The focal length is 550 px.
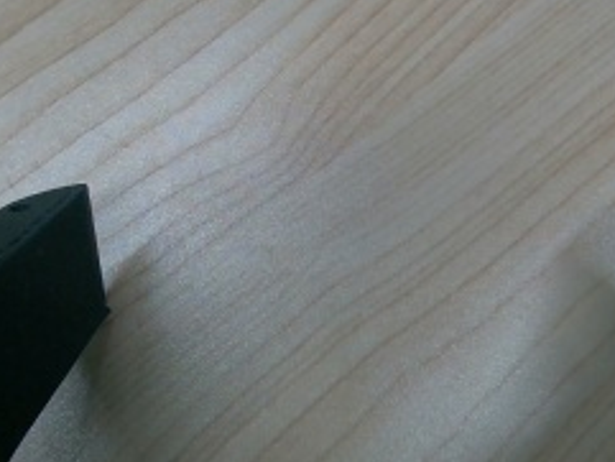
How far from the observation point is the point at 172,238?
10.2 cm

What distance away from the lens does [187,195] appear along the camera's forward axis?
10.5 centimetres

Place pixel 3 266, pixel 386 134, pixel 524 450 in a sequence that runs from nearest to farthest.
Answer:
1. pixel 3 266
2. pixel 524 450
3. pixel 386 134

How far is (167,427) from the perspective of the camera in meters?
0.09

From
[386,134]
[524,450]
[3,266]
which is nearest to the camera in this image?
[3,266]

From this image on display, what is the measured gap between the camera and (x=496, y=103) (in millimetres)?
110

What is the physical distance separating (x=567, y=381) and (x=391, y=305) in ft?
0.10

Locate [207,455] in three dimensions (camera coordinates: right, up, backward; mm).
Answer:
(-16, -35, -89)

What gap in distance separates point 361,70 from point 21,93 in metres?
0.07

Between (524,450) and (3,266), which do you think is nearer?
(3,266)

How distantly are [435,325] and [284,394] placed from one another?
28 millimetres

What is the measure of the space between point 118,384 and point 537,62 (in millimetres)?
103

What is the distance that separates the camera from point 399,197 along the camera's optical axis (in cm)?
10.4

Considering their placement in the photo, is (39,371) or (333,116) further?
(333,116)

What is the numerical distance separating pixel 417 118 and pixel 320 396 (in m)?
0.06

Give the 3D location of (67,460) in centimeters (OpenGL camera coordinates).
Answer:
(-3.8, -3.6, -9.0)

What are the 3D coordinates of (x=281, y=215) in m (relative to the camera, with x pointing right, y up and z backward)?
(-0.005, 0.003, -0.103)

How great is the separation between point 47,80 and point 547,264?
106 mm

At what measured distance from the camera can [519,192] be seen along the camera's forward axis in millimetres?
104

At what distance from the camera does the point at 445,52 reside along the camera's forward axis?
115 mm

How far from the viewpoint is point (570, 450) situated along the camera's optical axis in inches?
3.46

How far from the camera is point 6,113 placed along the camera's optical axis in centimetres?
11.2
